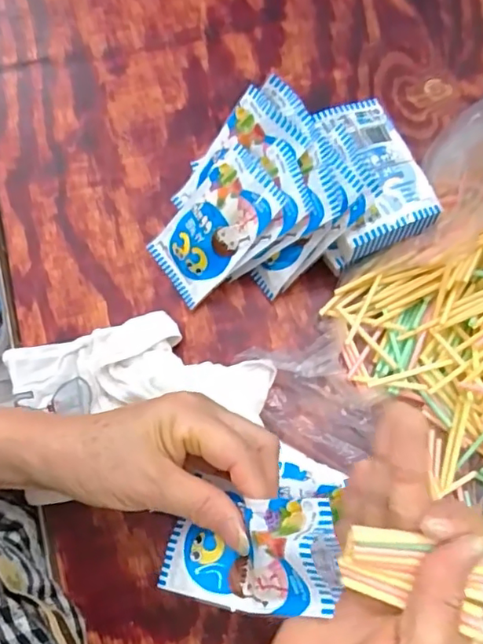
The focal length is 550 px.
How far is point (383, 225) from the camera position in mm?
371

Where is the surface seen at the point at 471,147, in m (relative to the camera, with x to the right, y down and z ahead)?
(0.147, -0.111, 0.358)

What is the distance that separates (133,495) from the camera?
0.899ft

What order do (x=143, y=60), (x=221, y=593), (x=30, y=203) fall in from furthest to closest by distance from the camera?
(x=143, y=60) > (x=30, y=203) > (x=221, y=593)

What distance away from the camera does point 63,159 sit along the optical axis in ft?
1.51

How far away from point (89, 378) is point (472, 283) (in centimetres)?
26.9

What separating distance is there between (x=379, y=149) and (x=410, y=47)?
6.09 inches

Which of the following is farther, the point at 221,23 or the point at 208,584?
the point at 221,23

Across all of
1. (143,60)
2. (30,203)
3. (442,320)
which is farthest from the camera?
(143,60)

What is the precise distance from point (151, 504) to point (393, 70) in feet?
1.33

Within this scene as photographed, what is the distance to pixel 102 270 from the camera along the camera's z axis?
0.43 meters

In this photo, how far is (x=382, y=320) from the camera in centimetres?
38.4

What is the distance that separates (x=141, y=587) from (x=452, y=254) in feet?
0.99

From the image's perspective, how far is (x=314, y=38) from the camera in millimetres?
492

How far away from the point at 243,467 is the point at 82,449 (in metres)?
0.08

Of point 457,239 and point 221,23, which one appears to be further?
point 221,23

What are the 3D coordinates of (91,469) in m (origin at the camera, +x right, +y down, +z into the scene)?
(-0.075, 0.074, 0.277)

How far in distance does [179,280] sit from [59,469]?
0.576 feet

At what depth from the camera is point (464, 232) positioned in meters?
0.37

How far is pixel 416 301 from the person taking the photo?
0.39 meters

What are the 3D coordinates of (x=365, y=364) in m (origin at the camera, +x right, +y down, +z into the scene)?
(0.088, 0.030, 0.386)

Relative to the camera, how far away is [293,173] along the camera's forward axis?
15.21 inches
